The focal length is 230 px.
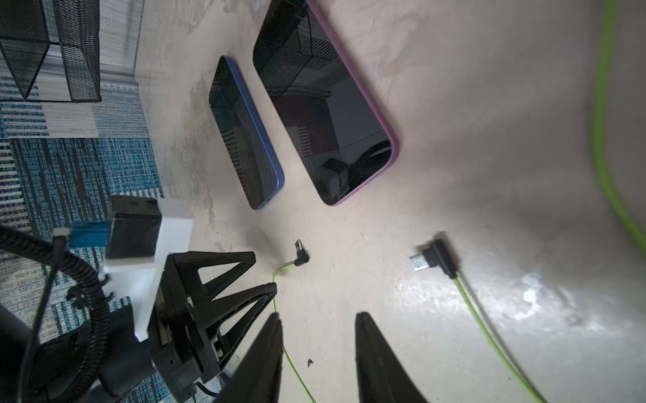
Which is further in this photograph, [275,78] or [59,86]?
[59,86]

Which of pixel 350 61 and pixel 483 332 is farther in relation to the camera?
pixel 350 61

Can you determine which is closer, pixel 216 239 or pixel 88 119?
pixel 216 239

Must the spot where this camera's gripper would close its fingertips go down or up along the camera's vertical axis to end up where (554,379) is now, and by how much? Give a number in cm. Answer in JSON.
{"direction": "down", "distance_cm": 2.7}

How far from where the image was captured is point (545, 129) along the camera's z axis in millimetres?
92

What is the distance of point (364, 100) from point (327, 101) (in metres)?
0.031

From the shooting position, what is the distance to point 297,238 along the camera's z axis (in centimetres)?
22.5

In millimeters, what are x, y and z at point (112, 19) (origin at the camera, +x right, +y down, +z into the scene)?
(-445, -363, 488)

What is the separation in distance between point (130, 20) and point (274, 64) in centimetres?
55.8

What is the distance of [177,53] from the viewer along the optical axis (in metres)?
0.359

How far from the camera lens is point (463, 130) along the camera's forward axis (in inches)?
4.41

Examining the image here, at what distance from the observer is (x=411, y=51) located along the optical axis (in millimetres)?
122

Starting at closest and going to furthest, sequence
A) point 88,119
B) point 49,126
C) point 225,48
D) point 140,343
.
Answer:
point 140,343 → point 225,48 → point 49,126 → point 88,119

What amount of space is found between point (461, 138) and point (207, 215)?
0.398 m

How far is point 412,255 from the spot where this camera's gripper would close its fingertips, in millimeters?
77

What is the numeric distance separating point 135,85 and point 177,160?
38.4 centimetres

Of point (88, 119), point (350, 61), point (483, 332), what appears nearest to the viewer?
point (483, 332)

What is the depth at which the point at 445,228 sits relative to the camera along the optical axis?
0.413 feet

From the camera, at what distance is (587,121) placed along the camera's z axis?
84 millimetres

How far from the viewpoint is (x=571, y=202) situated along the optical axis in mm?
91

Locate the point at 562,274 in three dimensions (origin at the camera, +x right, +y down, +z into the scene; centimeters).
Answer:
(10.4, 3.0, 9.7)

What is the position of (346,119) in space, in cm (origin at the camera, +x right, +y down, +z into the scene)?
(1.8, -5.0, 15.2)

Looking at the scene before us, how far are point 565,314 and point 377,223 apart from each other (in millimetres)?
94

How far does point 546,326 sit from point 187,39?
1.476 feet

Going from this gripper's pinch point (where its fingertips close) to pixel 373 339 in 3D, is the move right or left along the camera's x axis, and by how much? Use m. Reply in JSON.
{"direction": "right", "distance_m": 0.018}

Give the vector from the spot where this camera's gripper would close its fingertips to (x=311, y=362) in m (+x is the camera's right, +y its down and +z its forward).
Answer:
(-0.009, 0.115, 0.151)

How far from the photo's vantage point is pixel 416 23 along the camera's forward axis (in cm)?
11.8
